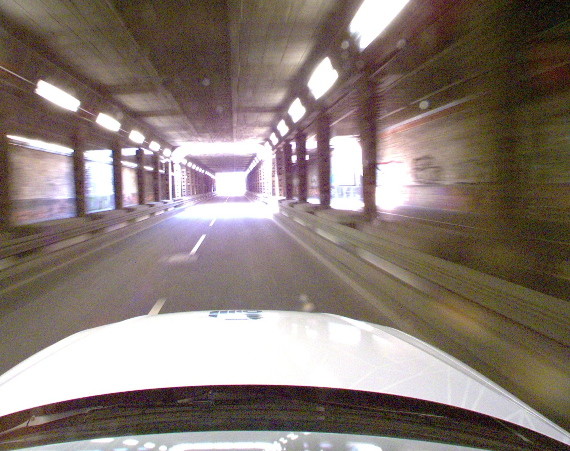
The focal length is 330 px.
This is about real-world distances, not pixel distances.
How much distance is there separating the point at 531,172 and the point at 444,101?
11.6 metres

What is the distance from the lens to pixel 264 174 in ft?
104

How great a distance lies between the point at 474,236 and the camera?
8311 mm

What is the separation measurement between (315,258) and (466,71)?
450cm

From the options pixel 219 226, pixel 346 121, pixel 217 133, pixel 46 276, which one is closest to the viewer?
pixel 46 276

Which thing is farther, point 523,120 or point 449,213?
point 449,213

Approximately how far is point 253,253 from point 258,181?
31.4m

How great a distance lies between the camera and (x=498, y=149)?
3610 millimetres

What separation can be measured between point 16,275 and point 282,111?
11.5m

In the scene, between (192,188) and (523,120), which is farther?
(192,188)

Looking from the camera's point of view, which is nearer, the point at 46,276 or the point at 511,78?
the point at 511,78

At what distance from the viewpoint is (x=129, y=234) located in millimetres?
11365

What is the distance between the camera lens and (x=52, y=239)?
7.02 m

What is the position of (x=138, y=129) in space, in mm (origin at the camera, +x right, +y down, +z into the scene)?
(-7139, -4555, 14505)

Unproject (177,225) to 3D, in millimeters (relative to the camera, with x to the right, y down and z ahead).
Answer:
(-4886, 0, 14163)

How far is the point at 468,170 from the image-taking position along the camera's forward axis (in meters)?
13.7

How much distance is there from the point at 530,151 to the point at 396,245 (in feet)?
6.34

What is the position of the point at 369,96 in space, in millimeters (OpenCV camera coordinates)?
(1679, -2629, 6824)

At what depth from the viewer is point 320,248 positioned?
7.81 metres

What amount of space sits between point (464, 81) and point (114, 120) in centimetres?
1124

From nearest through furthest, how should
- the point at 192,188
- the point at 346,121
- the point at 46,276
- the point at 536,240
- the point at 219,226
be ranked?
the point at 536,240
the point at 46,276
the point at 219,226
the point at 346,121
the point at 192,188

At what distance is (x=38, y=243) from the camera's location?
6.52m

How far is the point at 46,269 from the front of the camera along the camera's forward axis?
619 cm
